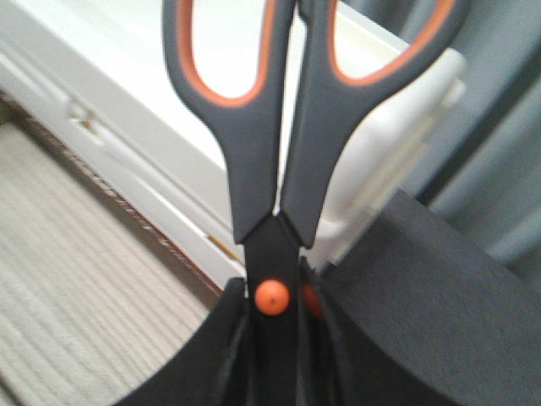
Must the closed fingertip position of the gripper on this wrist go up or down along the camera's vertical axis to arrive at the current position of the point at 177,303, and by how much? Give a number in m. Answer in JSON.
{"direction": "down", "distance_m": 0.061}

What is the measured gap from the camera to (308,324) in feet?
0.308

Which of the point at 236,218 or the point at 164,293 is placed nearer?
the point at 236,218

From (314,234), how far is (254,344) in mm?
34

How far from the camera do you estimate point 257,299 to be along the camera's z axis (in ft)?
0.376

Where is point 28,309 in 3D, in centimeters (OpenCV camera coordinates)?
(-18.2, 8.8, 31.9)

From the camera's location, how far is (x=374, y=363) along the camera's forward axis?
7.2 cm

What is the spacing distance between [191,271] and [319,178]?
0.280m

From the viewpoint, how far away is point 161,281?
14.20 inches

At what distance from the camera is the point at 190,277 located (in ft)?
1.212

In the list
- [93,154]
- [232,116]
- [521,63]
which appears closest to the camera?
[232,116]

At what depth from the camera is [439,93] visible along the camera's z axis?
0.261 meters

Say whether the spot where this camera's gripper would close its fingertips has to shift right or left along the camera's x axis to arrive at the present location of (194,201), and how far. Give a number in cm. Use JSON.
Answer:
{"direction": "left", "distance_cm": 4.7}

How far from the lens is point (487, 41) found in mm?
436

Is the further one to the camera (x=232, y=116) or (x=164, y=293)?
(x=164, y=293)

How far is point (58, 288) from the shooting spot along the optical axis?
33.4cm

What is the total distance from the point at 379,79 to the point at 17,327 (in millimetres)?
319

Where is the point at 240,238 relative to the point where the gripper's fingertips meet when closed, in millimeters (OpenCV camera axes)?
(-11, -19, 0)

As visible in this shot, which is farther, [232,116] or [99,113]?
[99,113]

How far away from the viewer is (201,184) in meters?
0.231

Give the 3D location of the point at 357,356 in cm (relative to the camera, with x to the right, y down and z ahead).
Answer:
(1.6, 2.9, 7.4)

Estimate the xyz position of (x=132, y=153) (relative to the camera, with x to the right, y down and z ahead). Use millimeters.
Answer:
(-86, -25, 264)

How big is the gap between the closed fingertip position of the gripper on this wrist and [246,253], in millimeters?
18

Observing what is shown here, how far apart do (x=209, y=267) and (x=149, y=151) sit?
0.084 m

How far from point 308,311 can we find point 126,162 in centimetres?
20.8

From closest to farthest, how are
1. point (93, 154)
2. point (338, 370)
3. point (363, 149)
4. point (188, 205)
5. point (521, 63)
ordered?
point (338, 370) → point (363, 149) → point (188, 205) → point (93, 154) → point (521, 63)

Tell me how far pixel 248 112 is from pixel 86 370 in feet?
0.913
